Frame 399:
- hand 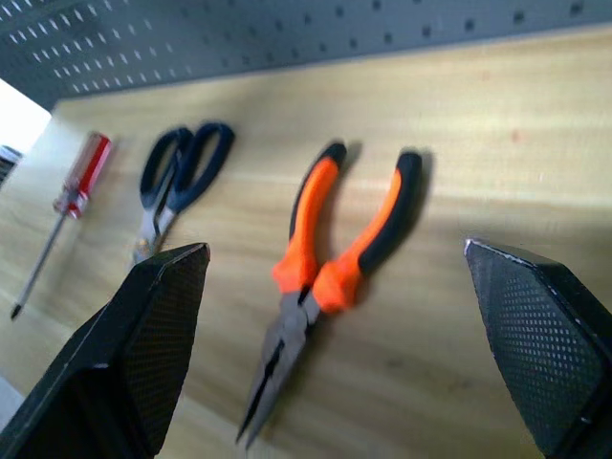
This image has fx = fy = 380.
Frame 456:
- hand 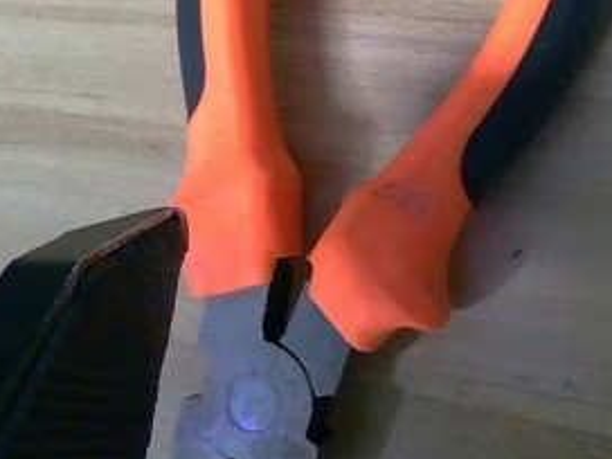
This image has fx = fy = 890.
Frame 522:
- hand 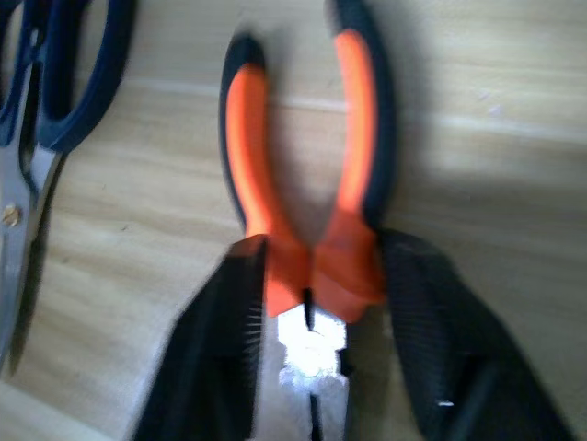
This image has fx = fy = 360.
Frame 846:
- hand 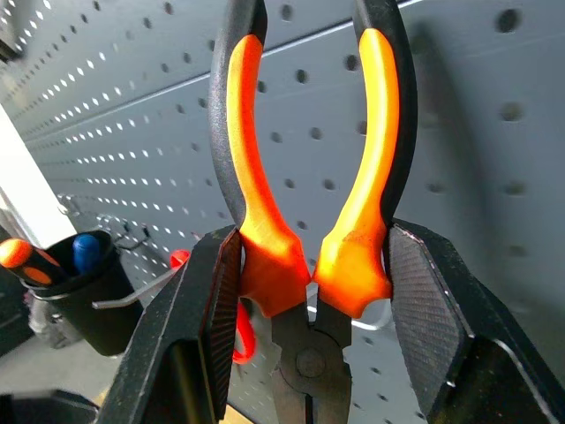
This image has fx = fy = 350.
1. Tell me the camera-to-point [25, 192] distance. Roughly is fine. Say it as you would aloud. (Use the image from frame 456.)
sixteen centimetres
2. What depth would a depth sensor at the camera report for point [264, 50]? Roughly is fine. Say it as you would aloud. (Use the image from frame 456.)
thirteen centimetres
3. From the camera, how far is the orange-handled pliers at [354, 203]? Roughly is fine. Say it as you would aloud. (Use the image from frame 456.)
twelve centimetres
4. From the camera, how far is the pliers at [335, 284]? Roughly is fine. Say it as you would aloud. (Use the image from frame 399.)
seventeen centimetres
